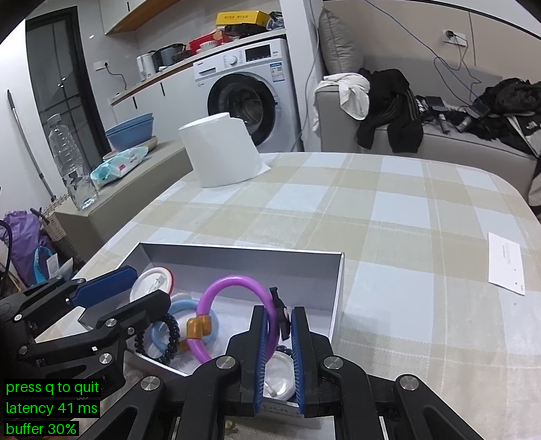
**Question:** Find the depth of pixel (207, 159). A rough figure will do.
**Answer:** 414 mm

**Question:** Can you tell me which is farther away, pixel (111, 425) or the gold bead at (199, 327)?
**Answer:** the gold bead at (199, 327)

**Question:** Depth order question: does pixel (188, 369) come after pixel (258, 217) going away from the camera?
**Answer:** no

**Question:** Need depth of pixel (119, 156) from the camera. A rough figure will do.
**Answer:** 506 mm

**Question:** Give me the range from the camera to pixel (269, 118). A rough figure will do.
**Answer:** 1258 mm

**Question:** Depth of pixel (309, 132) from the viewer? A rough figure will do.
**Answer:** 1296 mm

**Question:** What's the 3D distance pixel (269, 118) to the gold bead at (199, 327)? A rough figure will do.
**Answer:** 1292 mm

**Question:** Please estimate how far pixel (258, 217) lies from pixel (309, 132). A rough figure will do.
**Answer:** 1112 mm

